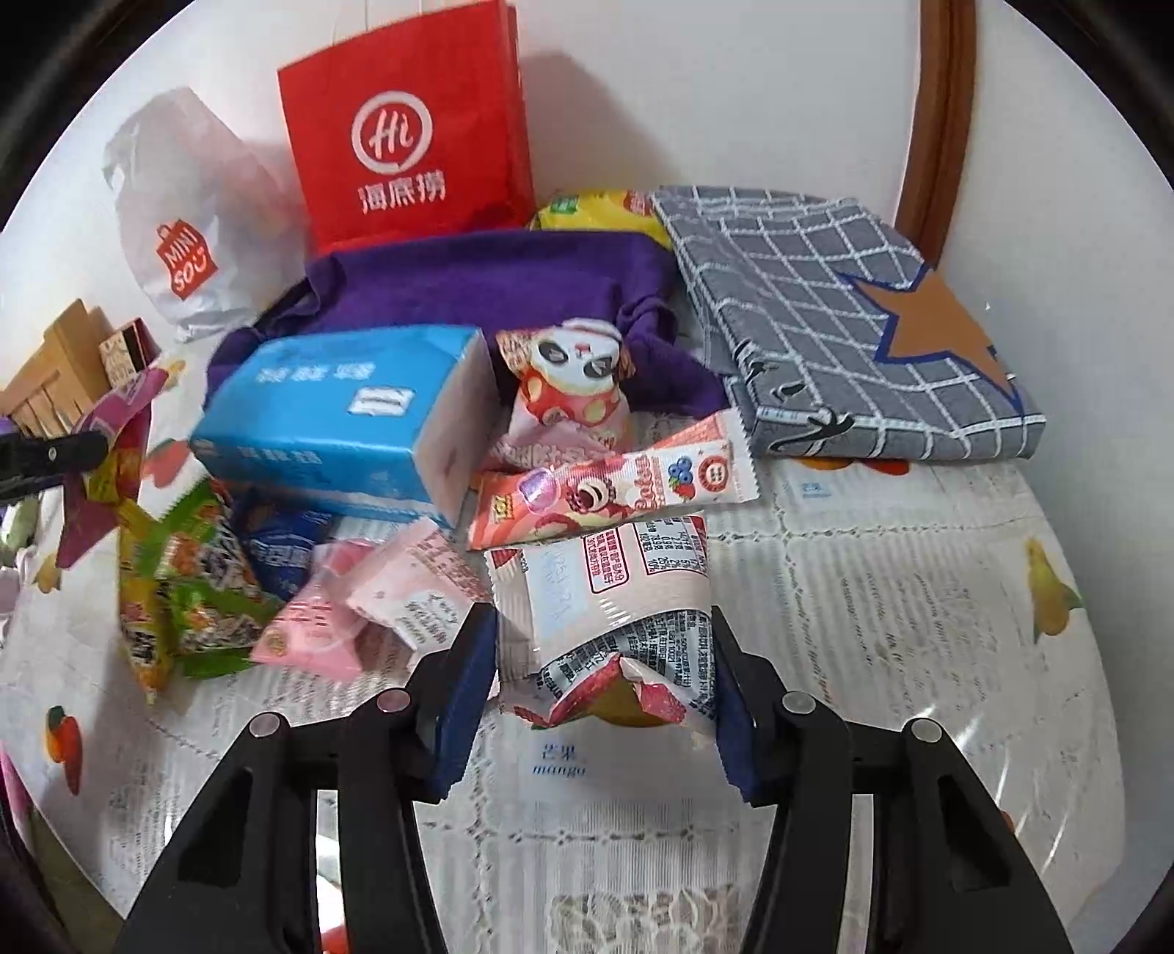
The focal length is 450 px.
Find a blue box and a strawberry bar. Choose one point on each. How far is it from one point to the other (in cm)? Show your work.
Blue box: at (345, 419), depth ≈ 16.1 cm
Strawberry bar: at (615, 483), depth ≈ 17.9 cm
Difference in the image plane ≈ 11.2 cm
Depth difference = 17.9 − 16.1 = 1.8 cm
Distance = √(difference in the image plane² + depth difference²) = √(11.2² + 1.8²) = 11.3 cm
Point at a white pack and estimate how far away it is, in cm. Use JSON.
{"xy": [615, 624], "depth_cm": 9.8}
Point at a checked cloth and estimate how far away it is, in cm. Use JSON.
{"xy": [844, 309], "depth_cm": 29.0}
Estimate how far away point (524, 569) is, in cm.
11.5
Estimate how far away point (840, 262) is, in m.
0.33
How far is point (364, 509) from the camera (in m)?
0.19
